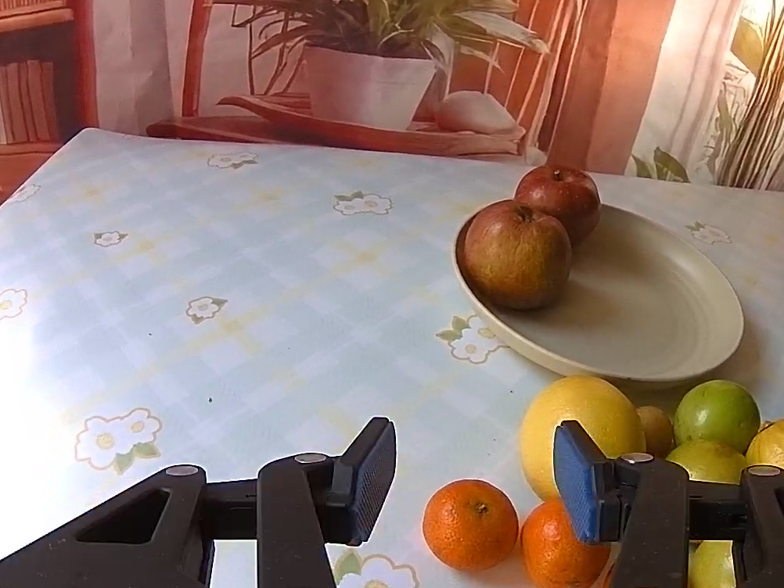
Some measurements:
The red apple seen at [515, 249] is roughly 6.7 centimeters across.
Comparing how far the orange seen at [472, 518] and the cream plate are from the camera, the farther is the cream plate.
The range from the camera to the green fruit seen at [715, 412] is 26.2 centimeters.
